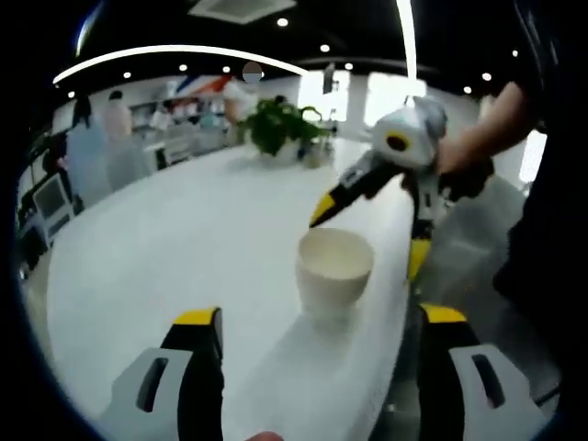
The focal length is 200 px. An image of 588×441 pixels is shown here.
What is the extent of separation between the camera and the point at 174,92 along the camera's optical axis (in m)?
3.12

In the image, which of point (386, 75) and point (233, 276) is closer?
point (233, 276)

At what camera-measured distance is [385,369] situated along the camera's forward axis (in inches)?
6.79

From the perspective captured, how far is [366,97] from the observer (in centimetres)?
438.3

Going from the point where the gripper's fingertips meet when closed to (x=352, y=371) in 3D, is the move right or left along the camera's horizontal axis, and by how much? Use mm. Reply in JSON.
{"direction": "right", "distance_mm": 45}

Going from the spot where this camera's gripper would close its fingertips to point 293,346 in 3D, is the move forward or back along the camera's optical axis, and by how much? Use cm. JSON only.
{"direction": "forward", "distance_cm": 7.3}

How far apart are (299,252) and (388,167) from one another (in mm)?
149

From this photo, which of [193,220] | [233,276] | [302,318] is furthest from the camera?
[193,220]

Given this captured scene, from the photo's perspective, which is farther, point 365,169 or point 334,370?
point 365,169

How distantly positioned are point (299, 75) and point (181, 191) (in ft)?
20.32

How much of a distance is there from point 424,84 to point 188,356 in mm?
5888

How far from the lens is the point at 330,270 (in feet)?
0.53

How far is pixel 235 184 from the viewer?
2.018 feet

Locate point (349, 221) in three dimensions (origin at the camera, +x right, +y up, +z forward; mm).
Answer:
(83, 10, 454)

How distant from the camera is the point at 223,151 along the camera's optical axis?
1145 mm

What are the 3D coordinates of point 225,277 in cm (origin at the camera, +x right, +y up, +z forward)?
(-14.0, -8.0, 28.0)

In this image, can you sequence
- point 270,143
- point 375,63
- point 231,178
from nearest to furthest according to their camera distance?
point 231,178
point 270,143
point 375,63

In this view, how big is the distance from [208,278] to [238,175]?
20.33 inches

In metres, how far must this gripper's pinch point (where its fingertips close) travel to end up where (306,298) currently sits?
0.06

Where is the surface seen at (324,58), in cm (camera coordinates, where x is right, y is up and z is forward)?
(27.3, 433.3, 367.9)

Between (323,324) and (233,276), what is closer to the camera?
(323,324)

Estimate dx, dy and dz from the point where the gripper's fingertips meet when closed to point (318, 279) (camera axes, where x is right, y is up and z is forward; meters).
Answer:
(0.006, 0.006, 0.034)

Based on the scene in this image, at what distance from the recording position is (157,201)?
1.599ft

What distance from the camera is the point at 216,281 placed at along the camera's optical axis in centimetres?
26.9

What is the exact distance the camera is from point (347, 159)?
1.03 m

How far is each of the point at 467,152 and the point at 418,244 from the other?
15.6 centimetres

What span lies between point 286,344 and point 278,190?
0.46 meters
